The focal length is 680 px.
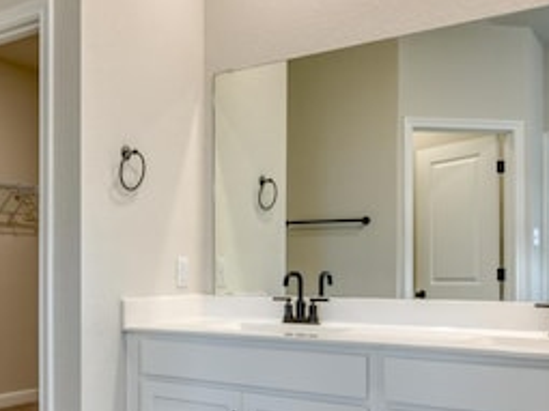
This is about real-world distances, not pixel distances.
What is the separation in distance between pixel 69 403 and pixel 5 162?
3.14 metres

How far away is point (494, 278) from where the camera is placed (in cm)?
240

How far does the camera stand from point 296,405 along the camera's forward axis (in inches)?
84.4

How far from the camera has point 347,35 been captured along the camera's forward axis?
8.88 feet

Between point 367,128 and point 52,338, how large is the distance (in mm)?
1427

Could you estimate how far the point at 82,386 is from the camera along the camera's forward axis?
7.58 feet

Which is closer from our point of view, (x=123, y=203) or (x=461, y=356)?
(x=461, y=356)

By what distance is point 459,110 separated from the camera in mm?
2554

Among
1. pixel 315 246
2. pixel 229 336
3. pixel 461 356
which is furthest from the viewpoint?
pixel 315 246

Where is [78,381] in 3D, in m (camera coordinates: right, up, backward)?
(-0.70, -0.63, -2.31)

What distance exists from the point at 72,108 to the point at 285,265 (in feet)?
3.41

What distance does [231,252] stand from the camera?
2.90 m

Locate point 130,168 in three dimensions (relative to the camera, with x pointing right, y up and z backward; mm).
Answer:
(-557, 137, -2572)

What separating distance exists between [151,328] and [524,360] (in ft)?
4.09

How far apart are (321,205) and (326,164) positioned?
6.4 inches

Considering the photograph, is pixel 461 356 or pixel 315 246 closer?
pixel 461 356

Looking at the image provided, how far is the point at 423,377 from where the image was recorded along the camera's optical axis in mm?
1966

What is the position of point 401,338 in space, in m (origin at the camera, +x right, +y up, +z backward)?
(0.38, -0.41, -2.11)

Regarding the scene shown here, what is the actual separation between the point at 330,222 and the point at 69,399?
47.2 inches

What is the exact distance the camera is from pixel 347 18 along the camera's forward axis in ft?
8.89

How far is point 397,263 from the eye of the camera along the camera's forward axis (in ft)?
8.52

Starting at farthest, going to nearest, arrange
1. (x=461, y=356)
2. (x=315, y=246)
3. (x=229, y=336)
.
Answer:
(x=315, y=246)
(x=229, y=336)
(x=461, y=356)

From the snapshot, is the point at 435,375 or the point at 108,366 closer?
the point at 435,375
